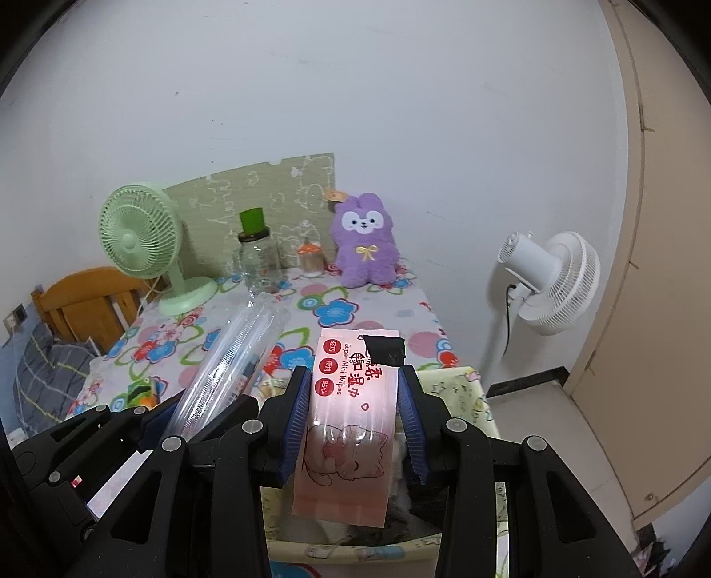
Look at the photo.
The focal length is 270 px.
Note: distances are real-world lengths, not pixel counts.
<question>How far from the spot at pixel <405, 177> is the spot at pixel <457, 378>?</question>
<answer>approximately 52.7 cm</answer>
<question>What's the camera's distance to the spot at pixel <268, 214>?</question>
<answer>approximately 63.0 cm</answer>
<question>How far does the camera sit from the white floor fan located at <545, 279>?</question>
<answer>approximately 54.2 cm</answer>
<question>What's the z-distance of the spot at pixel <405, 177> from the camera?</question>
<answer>approximately 60.1 cm</answer>
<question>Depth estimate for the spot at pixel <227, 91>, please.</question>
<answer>approximately 45.1 cm</answer>
